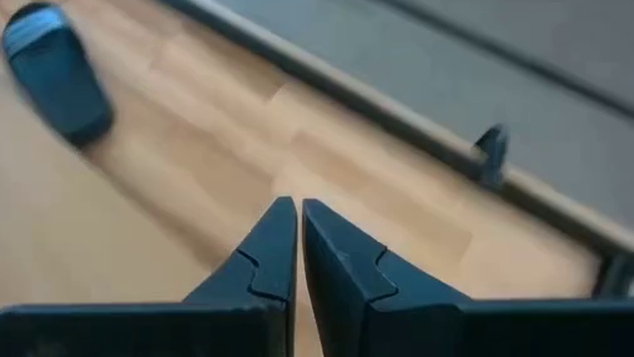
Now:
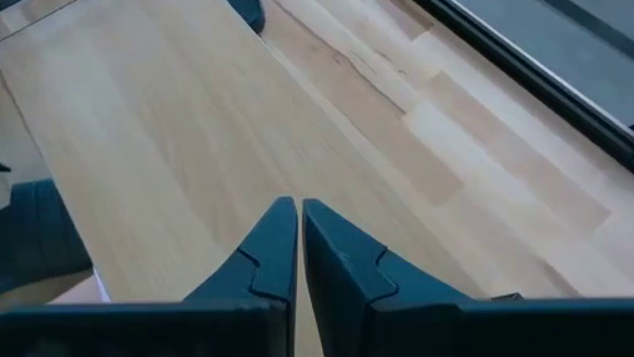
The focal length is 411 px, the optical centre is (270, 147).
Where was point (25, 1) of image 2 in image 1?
out of view
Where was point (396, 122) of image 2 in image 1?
[267, 190]
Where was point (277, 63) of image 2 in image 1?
[102, 185]
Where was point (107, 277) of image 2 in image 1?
out of view
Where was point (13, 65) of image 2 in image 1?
out of view
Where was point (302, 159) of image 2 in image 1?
[141, 294]
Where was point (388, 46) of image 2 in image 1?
[246, 113]
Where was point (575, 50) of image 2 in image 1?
[440, 52]
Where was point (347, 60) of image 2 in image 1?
[207, 136]
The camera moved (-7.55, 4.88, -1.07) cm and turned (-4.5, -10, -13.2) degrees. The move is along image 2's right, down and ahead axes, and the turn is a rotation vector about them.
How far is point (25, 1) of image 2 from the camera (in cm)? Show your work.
Match in image 1: out of view, so can't triangulate
Estimated depth: about 58.1 cm
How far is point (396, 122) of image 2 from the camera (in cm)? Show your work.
Match in image 1: (267, 190)
Lens distortion: small
Corrected for the turn = (267, 190) rotated by (4.5, 10, 13.2) degrees = (332, 165)
Parallax in x = 332 - 396 = -64 px
Pixels from centre = 332 - 270 = 62 px
Depth = (focal length * move right - pixels from centre * move ahead) / parallax = (411 * (-7.55) - 62 * (-1.07)) / (-64) = (-3103.05 - (-66.34)) / (-64) = -3036.71 / (-64) = 47.4 cm
